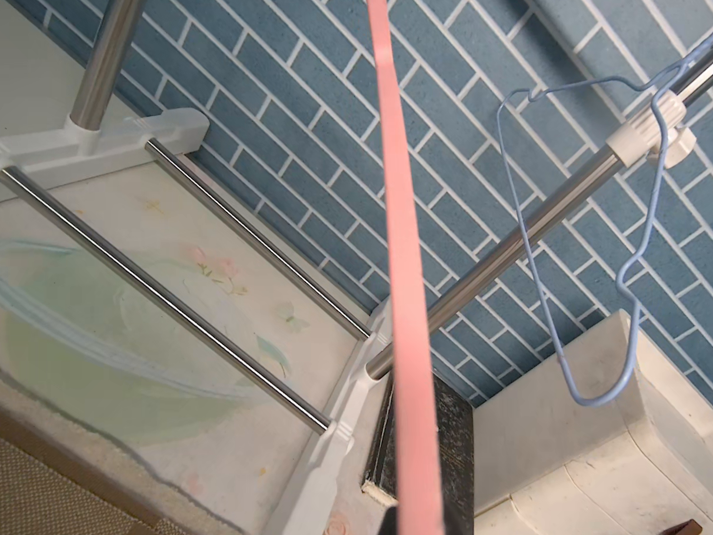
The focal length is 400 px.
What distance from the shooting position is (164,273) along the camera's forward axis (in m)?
0.46

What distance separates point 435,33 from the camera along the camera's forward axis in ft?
1.67

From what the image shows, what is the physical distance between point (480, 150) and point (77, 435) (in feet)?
1.67

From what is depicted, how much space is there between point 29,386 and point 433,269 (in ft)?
1.55

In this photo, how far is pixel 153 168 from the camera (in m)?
0.56

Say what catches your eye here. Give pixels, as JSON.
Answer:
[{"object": "thin blue wire hanger", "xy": [636, 319]}]

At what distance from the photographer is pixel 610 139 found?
0.30 meters

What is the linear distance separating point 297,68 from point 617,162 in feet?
1.41

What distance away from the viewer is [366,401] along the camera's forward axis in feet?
1.66

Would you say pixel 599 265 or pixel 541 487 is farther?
pixel 599 265

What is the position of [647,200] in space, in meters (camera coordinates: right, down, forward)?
(0.387, -0.083, 0.484)

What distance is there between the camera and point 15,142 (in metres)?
0.40

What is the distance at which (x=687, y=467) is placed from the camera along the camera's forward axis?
1.127 ft

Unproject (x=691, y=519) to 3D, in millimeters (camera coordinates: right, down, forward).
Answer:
(343, 240, 348)

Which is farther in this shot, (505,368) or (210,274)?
(505,368)

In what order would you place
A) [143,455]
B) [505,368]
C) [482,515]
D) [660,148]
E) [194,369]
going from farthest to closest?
[505,368] > [482,515] > [194,369] > [143,455] > [660,148]

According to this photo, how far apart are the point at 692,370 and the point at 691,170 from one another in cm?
28.6

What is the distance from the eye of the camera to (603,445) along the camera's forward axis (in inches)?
15.05
